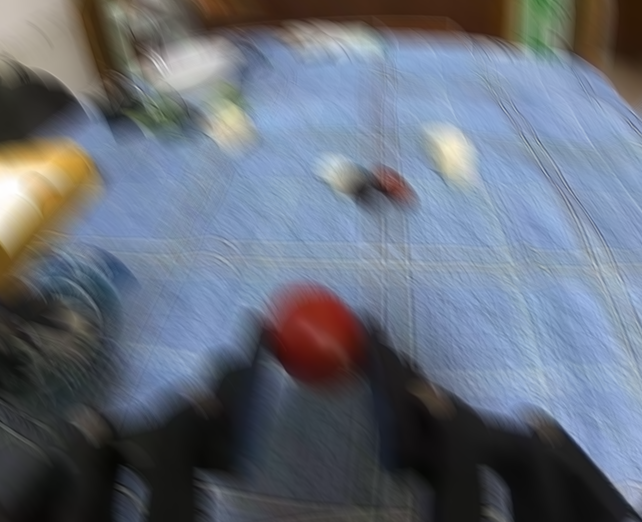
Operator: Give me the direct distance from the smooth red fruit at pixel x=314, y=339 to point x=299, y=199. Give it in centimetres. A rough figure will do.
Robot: 18
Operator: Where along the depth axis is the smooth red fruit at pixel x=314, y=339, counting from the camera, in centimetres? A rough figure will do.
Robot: 10
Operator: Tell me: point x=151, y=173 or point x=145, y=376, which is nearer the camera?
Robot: point x=145, y=376
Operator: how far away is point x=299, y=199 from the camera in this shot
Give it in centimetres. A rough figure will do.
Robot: 26
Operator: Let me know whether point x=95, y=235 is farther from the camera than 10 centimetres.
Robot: Yes
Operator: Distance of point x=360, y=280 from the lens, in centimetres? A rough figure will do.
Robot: 20
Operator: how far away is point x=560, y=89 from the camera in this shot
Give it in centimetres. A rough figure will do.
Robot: 35
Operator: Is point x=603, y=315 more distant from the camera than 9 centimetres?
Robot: Yes
